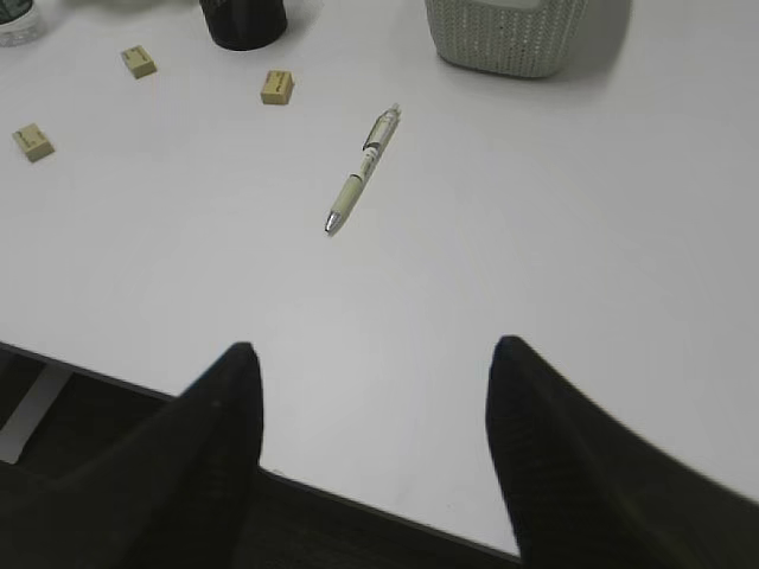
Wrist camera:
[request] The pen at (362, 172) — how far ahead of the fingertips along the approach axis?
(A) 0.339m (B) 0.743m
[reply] A
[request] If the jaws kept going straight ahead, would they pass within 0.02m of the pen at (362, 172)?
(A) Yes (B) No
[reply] B
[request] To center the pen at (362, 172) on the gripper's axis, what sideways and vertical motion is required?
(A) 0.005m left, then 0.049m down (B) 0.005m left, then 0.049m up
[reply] A
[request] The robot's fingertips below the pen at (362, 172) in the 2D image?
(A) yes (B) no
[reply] A
